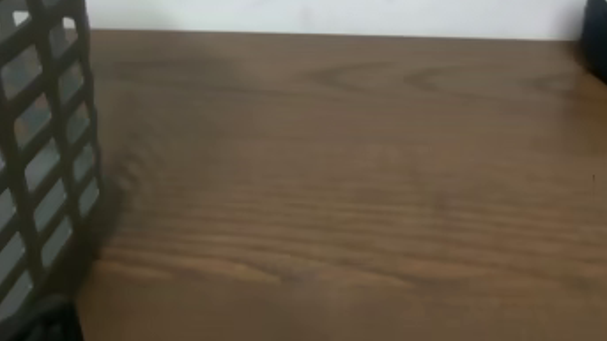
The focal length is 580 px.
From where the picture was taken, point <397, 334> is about 11.8 inches away.
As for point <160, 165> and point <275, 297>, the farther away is point <160, 165>.
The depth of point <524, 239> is 13.8 inches.
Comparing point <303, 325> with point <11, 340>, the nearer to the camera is point <11, 340>.
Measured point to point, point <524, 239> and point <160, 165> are 10.2 inches apart.
